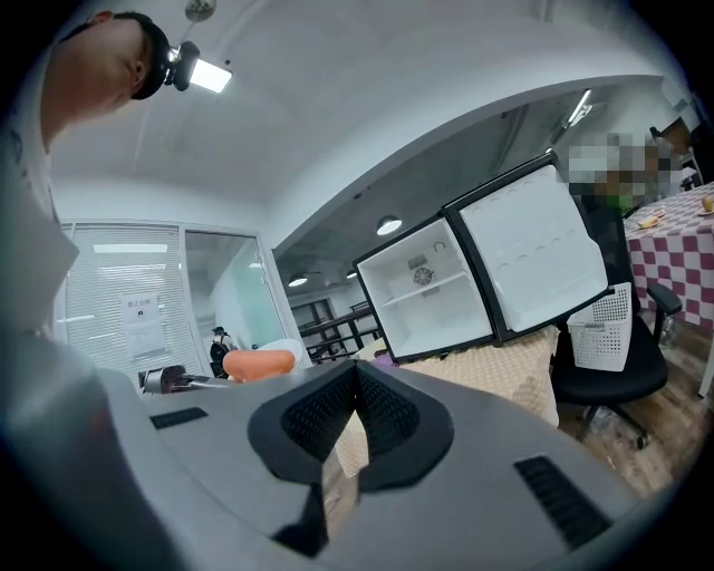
The camera is separated from the point at column 229, row 308 by 61.7 inches.
The segment joining the point at column 415, row 355 and the point at column 501, row 232 has a length of 19.1 inches.
distance from the point at column 291, row 261 to the point at column 206, row 265 is roughly 98.6 inches
Relative to the camera, the point at column 291, row 261 sits at a depth of 153.6 inches.
In this image, the depth of the point at column 485, row 243 is roughly 14.8 inches.
The point at column 415, row 355 sits 22.7 inches from the camera.
